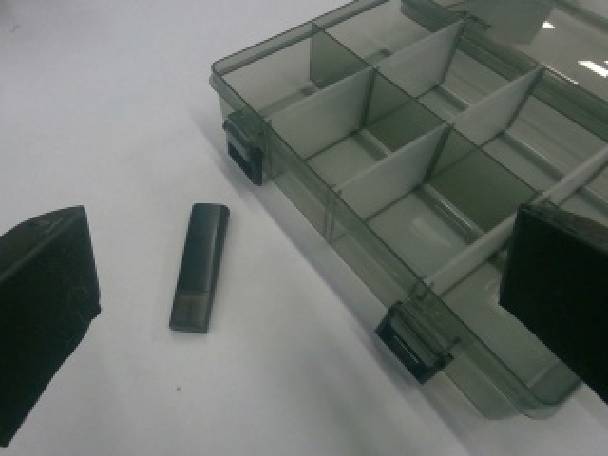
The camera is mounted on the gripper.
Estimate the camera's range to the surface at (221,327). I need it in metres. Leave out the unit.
0.172
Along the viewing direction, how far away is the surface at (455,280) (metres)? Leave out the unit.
0.177
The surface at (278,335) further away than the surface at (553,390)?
Yes.
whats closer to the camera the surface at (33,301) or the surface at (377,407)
surface at (33,301)
